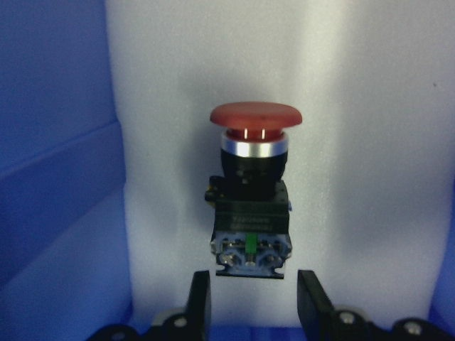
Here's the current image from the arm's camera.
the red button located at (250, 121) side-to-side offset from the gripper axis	3 mm to the left
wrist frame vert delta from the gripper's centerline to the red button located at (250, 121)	80 mm up
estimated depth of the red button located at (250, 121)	131 mm
